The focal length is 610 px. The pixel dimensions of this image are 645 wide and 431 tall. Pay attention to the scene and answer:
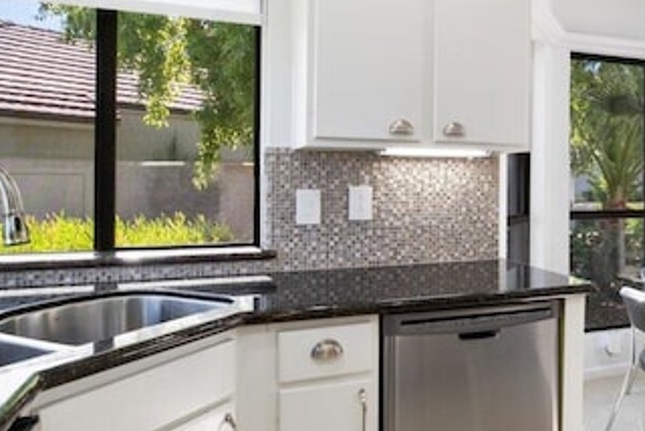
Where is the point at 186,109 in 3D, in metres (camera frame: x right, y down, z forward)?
(-0.51, -0.41, 2.48)

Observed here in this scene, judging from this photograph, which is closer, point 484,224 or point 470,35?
point 470,35

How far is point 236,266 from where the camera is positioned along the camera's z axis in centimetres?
238

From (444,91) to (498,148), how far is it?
316 mm

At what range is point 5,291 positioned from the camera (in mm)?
2156

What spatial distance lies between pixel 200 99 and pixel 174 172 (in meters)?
0.30

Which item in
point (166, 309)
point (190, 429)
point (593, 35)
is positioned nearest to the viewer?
point (190, 429)

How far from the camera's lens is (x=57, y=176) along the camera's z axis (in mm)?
2395

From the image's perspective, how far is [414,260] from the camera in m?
2.51

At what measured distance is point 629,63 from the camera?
13.0 ft

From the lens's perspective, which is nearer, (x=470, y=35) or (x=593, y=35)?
(x=470, y=35)

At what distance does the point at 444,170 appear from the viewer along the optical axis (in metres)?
2.54

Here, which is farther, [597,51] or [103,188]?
[597,51]

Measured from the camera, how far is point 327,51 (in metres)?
2.08

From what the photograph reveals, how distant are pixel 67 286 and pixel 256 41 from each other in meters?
1.12

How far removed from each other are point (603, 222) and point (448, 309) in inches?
103

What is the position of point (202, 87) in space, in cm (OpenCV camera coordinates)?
(-45, -50, 249)

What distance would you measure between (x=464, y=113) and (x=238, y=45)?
95 centimetres

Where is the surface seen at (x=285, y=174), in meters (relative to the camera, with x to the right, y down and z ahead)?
(-0.13, -0.16, 2.42)

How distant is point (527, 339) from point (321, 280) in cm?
74

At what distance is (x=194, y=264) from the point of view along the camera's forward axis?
2.35 m

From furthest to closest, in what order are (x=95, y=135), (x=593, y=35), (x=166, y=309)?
1. (x=593, y=35)
2. (x=95, y=135)
3. (x=166, y=309)

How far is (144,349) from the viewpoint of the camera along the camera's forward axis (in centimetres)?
149
